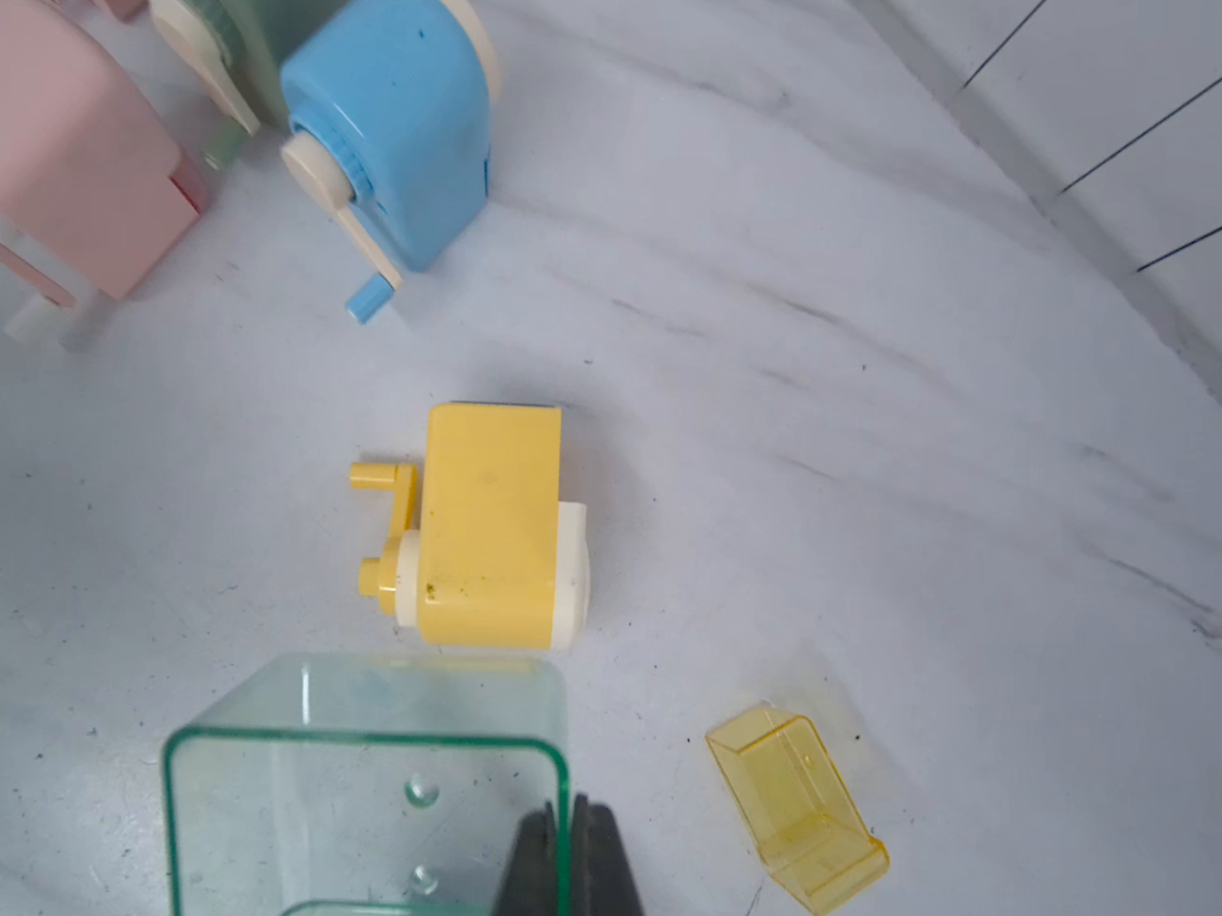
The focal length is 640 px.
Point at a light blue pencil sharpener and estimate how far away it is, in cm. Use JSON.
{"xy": [394, 74], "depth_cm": 21.5}
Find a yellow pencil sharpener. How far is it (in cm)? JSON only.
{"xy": [477, 577], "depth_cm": 23.0}
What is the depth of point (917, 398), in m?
0.31
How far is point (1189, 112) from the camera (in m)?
0.28
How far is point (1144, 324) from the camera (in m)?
0.33
